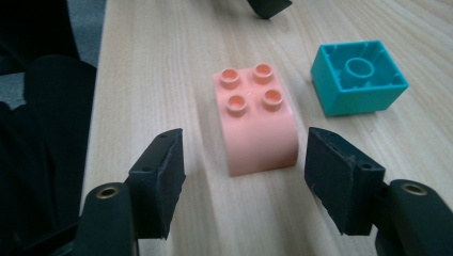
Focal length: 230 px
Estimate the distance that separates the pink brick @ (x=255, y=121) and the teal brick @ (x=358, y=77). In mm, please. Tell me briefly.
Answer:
roughly 54 millimeters
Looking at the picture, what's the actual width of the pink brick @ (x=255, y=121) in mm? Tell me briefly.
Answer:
Around 31 millimeters, I'd say.
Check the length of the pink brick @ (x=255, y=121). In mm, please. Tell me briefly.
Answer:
I'd put the pink brick @ (x=255, y=121) at 49 millimeters.
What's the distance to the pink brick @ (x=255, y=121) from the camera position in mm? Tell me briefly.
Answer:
Its depth is about 97 millimeters.
